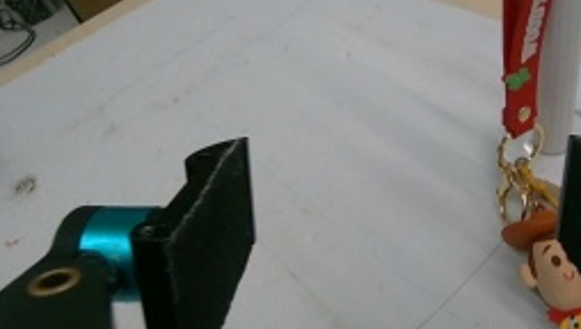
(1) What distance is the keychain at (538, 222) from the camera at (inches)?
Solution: Somewhere near 8.2 in.
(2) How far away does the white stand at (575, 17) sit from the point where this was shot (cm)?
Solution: Somewhere near 19.1 cm.
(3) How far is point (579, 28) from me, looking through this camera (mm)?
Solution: Roughly 196 mm.
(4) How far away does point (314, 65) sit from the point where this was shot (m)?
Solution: The camera is 0.388 m from point (314, 65).
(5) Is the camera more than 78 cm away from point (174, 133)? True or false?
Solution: false
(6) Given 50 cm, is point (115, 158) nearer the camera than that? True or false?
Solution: true
